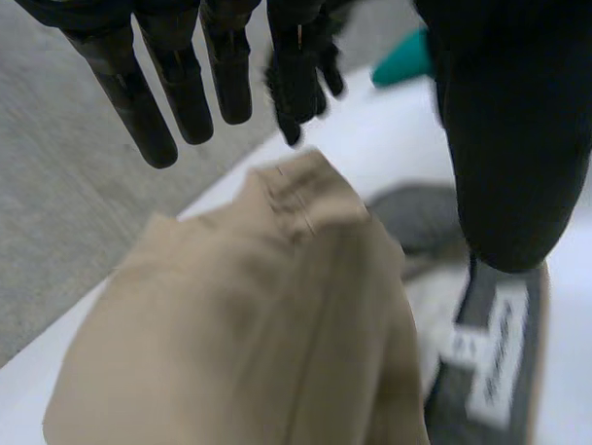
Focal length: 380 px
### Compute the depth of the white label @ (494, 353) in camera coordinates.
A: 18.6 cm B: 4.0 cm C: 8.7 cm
A: 18.6 cm

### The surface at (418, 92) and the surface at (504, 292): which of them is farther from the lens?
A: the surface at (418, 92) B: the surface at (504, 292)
A: the surface at (418, 92)

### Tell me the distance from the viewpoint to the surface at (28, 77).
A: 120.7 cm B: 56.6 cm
B: 56.6 cm

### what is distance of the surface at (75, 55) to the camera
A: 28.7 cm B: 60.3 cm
B: 60.3 cm

